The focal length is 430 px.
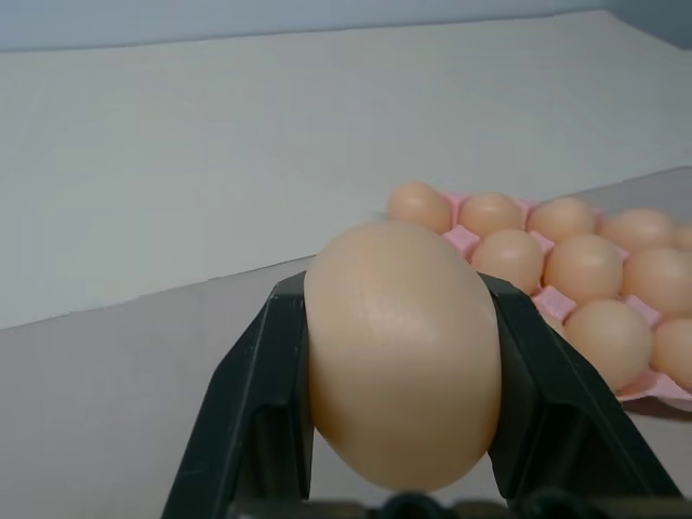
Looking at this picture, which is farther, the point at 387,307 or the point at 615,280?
the point at 615,280

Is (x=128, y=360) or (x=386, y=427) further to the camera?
(x=128, y=360)

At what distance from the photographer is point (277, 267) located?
278 mm

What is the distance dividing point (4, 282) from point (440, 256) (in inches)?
11.34

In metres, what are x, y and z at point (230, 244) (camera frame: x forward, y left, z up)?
(0.290, 0.078, 0.011)

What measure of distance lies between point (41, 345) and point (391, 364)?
240 mm

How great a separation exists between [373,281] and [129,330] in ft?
0.698

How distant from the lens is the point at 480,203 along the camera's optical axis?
26.8 centimetres

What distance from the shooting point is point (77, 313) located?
24.5 cm

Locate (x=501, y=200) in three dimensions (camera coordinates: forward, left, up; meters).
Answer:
(0.269, -0.098, 0.038)

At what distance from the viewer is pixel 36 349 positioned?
227 mm

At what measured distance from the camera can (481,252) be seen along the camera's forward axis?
0.242 metres

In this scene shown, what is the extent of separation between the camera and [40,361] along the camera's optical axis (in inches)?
8.78

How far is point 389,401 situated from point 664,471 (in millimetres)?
39

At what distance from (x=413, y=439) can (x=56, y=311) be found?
25.1cm

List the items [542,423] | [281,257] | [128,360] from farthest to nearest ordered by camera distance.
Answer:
[281,257], [128,360], [542,423]

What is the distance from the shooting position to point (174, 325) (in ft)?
0.797

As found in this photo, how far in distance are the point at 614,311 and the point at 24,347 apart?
0.310m

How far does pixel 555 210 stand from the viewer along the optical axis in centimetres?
26.6

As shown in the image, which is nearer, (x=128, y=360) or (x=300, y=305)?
(x=300, y=305)

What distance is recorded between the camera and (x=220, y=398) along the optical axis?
0.062m

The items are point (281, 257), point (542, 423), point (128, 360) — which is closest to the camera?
point (542, 423)

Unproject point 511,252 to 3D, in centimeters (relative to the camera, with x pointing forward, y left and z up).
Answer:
(23.6, -9.2, 0.5)
